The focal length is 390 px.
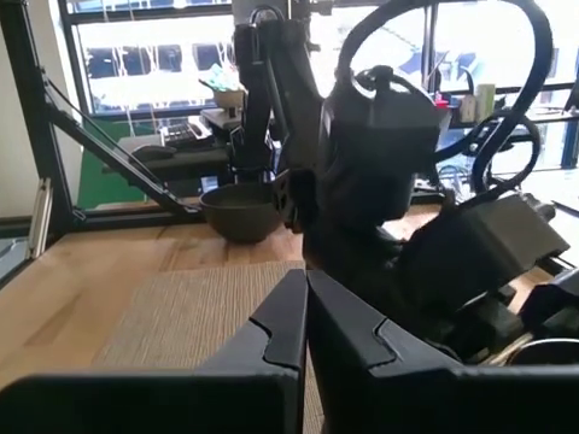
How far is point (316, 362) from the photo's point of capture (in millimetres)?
92

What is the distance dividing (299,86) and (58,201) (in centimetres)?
55.1

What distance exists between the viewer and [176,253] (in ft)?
1.993

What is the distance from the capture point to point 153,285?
0.516 metres

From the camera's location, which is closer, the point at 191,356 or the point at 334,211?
the point at 334,211

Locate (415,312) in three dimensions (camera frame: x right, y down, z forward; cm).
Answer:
(6.4, 4.9, 20.2)

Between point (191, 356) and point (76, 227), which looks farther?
point (76, 227)

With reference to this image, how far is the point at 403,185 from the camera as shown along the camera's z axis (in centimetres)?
21.3

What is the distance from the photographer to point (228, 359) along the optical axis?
60 mm

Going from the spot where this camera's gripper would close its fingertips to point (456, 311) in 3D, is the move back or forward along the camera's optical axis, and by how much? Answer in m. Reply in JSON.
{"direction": "forward", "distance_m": 0.083}

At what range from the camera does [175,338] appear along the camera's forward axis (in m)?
0.403

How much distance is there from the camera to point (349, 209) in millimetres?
220

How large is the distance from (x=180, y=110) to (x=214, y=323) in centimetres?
320.2

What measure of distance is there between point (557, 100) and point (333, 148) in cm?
419.5

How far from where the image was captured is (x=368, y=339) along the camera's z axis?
6.8cm

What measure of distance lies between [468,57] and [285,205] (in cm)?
376.9

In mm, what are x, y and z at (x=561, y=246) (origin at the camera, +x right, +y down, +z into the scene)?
(124, 14, 183)

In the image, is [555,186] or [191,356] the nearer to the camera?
[191,356]

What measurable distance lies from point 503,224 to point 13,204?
3624mm

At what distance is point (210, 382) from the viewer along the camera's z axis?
1.36 inches

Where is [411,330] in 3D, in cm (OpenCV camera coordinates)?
(6.1, 5.7, 19.8)

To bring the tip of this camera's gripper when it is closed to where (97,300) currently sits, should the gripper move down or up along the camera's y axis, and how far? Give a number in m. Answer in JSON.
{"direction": "down", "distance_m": 0.087}

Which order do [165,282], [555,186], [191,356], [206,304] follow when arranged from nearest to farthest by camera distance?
1. [191,356]
2. [206,304]
3. [165,282]
4. [555,186]

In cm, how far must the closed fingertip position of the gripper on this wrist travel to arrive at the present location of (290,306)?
3.0

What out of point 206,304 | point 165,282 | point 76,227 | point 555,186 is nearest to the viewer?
point 206,304

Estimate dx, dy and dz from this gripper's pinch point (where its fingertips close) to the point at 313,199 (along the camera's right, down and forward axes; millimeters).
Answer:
(10, -31, 160)

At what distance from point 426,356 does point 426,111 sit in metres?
0.165
